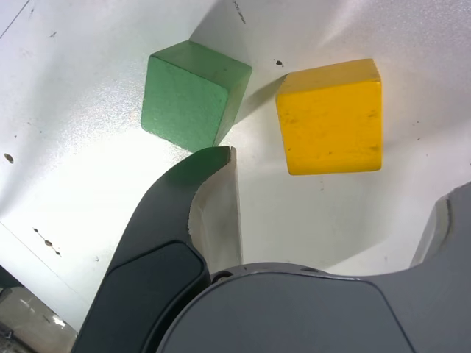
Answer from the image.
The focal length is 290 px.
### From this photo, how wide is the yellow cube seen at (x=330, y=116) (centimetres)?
3.8 cm

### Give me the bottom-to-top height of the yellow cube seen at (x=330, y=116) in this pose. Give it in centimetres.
4.3 cm

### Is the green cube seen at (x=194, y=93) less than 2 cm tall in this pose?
no

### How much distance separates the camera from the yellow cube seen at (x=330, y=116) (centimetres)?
11.3 cm

